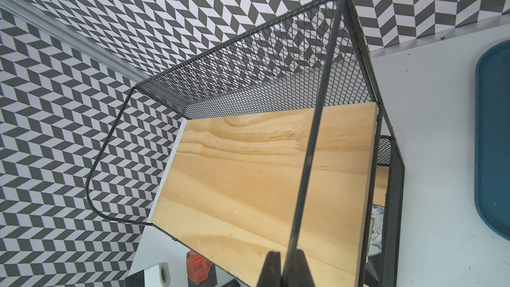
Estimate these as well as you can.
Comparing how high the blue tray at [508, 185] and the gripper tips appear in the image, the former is higher.
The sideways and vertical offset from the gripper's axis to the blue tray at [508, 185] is 26 cm to the right and 5 cm down.
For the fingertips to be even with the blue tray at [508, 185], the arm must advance 12 cm.
